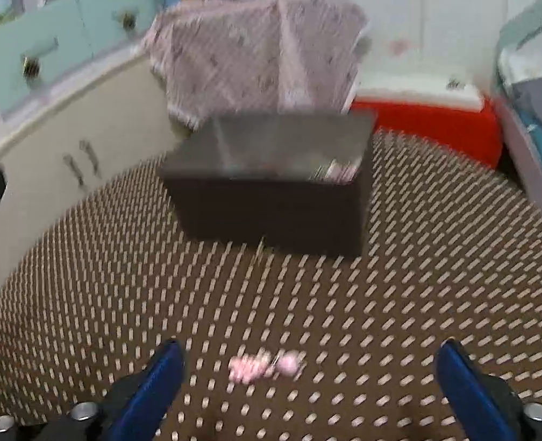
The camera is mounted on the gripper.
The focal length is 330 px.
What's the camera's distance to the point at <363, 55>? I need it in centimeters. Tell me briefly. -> The depth is 147.4 centimeters.
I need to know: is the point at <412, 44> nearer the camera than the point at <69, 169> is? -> No
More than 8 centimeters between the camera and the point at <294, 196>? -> Yes
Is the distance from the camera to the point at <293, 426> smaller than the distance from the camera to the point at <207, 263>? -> Yes
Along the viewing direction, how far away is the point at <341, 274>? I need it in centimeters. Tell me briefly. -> Around 21.5 centimeters.
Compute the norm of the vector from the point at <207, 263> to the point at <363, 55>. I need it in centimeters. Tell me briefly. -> Roughly 157.8 centimeters in a straight line.
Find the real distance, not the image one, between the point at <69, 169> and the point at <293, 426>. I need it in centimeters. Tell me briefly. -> Close to 88.2 centimeters.
